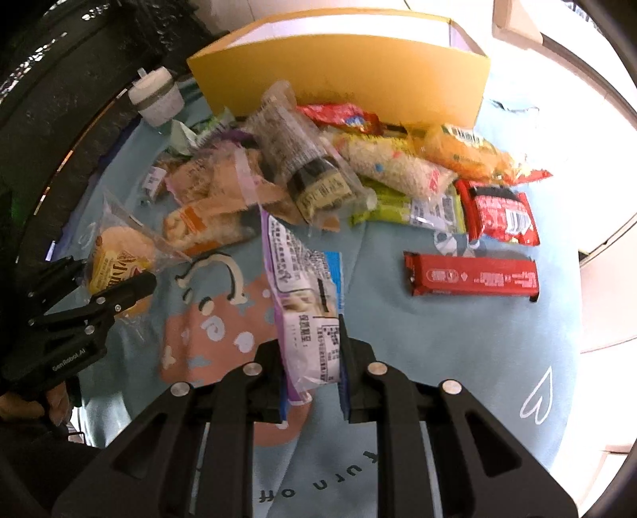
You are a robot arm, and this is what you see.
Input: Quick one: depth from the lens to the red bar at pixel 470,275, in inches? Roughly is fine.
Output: 6
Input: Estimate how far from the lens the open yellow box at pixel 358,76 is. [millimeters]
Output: 178
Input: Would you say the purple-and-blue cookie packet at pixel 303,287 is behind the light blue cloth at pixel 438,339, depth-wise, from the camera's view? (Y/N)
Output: N.
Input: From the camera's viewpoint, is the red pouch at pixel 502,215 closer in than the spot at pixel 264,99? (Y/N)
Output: Y.
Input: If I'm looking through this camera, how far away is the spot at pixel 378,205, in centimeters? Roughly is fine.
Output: 19
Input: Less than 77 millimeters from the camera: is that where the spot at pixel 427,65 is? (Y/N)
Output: N.
